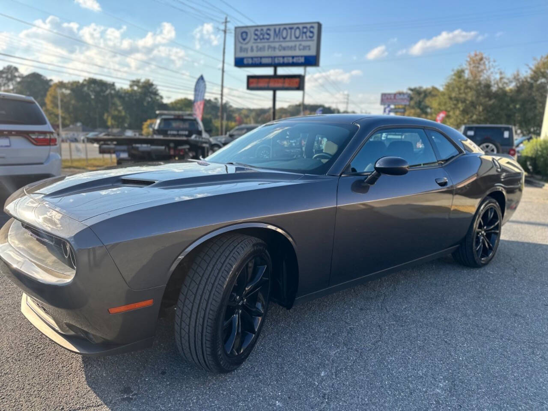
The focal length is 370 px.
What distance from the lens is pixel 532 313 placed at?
298 centimetres

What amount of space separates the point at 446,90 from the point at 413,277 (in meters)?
31.9

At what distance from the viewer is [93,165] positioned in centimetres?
1352

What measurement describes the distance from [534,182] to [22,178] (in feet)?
42.7

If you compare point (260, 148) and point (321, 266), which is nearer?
point (321, 266)

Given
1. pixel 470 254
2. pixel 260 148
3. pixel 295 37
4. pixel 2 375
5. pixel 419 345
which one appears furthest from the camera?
pixel 295 37

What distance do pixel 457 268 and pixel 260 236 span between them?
2691mm

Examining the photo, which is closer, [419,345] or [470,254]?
[419,345]

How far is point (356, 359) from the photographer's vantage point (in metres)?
2.30

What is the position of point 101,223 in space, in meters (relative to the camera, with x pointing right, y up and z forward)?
(-0.76, -0.08, 1.62)

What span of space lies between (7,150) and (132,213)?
425 cm

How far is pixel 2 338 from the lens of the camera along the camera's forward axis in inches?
92.6

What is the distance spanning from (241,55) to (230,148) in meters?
16.2

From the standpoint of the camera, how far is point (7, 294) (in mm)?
2953

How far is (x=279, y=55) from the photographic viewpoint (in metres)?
17.2

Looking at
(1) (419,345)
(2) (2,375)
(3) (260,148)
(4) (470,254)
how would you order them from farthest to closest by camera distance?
(4) (470,254)
(3) (260,148)
(1) (419,345)
(2) (2,375)

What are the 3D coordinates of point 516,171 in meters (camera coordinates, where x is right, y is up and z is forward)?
(2.83, 0.40, 4.33)

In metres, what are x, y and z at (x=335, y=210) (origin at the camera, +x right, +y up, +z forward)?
(0.40, -0.03, 2.40)

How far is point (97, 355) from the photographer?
175 cm

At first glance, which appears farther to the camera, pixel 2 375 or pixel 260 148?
pixel 260 148

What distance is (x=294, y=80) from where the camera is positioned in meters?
16.3

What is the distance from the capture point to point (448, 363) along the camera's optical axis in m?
2.29

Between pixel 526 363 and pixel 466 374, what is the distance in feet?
1.52
